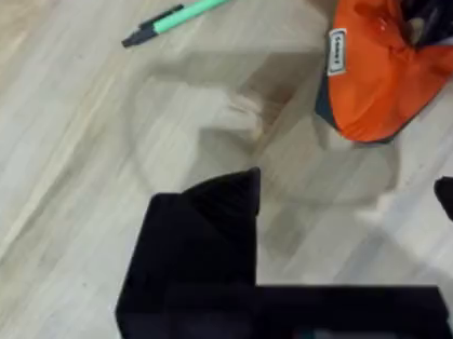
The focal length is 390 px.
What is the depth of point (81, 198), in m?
0.377
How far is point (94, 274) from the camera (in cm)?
38.7
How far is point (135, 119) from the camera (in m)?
0.368
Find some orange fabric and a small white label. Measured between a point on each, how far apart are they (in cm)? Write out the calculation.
Orange fabric: at (395, 78), depth ≈ 28.1 cm
Small white label: at (336, 35), depth ≈ 32.5 cm
Offset in the image plane ≈ 5.5 cm
Depth offset = 32.5 − 28.1 = 4.4 cm
Straight-line distance = √(offset in the image plane² + depth offset²) = √(5.5² + 4.4²) = 7.0 cm
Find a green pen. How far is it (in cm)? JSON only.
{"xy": [181, 13], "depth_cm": 35.1}
